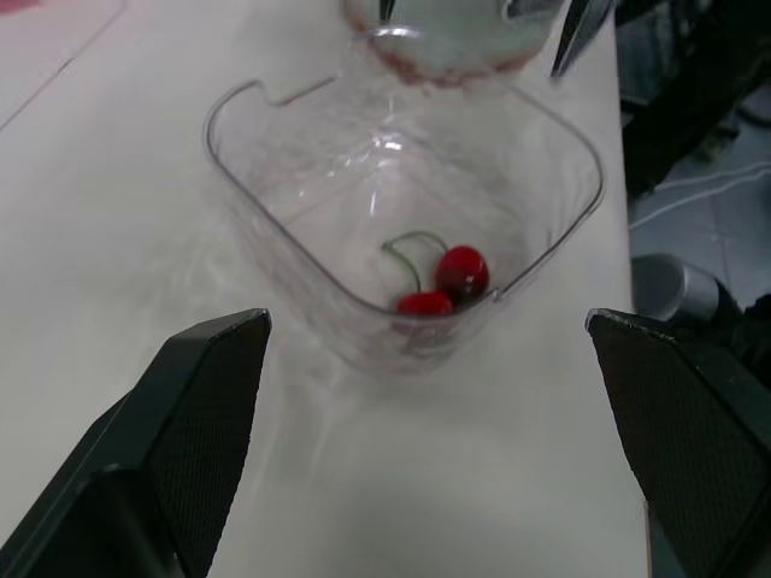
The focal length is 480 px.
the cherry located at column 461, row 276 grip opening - 2.8 cm
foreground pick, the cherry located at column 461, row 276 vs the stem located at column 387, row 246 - the cherry
